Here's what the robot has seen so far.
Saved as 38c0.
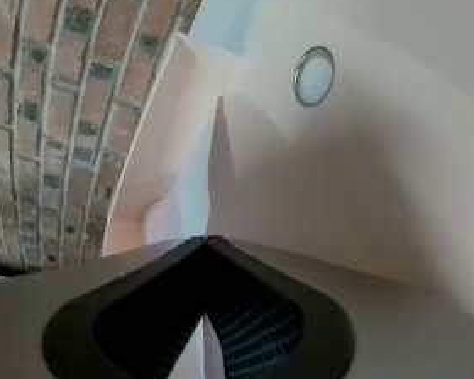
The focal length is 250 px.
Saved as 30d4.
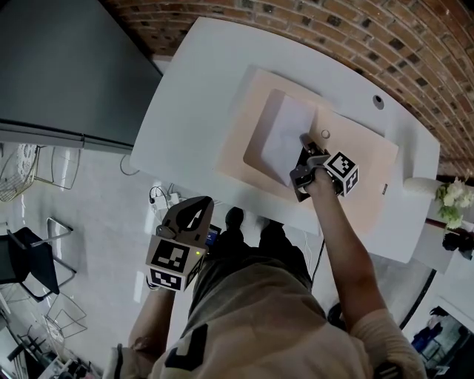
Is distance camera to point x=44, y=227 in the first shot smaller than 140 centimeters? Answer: yes
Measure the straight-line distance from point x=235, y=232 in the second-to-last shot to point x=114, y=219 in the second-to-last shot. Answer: From point x=235, y=232 in the second-to-last shot to point x=114, y=219 in the second-to-last shot it is 13.4 centimeters.
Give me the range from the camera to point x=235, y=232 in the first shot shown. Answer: Point x=235, y=232 in the first shot shown sits 15.8 centimeters from the camera.
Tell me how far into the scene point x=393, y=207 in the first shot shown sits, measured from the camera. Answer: Point x=393, y=207 in the first shot shown is at a depth of 8.0 centimeters.
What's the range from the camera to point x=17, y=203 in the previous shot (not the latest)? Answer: The estimated depth of point x=17, y=203 in the previous shot (not the latest) from the camera is 51.6 centimeters.
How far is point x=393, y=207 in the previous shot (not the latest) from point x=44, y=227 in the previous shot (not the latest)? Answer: The 3D distance between point x=393, y=207 in the previous shot (not the latest) and point x=44, y=227 in the previous shot (not the latest) comes to 77.4 centimeters.
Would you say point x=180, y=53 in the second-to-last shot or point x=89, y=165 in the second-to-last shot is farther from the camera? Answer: Given point x=180, y=53 in the second-to-last shot and point x=89, y=165 in the second-to-last shot, the farther one from the lens is point x=89, y=165 in the second-to-last shot.
